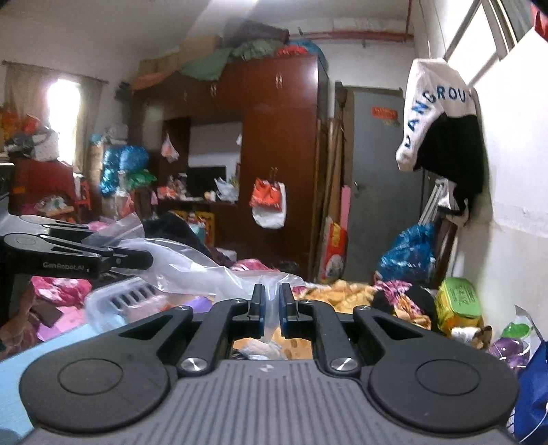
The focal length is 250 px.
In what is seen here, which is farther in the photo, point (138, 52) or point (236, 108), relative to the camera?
point (138, 52)

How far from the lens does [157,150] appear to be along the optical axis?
116.50 inches

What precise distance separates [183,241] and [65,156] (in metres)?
2.713

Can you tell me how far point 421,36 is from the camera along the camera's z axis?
1.654 meters

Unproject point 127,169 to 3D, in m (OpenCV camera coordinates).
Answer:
(-1.746, -0.725, 2.700)

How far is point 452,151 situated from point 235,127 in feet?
8.640

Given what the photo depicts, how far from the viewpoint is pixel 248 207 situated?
102.48 inches

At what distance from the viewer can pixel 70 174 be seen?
7.840ft

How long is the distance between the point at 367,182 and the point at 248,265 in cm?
166.7

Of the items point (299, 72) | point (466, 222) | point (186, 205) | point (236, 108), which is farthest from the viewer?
point (186, 205)

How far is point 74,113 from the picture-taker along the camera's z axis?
249.3 centimetres

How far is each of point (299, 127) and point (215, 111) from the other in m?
0.998

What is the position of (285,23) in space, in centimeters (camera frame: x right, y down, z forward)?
(17.8, -263.6, 249.8)

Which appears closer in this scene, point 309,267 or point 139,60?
point 309,267

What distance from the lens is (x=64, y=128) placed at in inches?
94.20

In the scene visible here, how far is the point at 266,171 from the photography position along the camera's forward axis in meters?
2.469

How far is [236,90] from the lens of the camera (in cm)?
243.8

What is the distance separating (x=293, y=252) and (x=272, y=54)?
2.083 metres

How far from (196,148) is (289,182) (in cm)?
163.6

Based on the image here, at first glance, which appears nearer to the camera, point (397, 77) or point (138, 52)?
point (397, 77)

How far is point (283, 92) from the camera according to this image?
7.448ft

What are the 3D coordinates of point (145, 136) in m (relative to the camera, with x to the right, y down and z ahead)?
(-1.708, -1.258, 3.007)

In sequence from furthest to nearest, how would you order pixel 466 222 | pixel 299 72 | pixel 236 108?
pixel 236 108 > pixel 299 72 > pixel 466 222
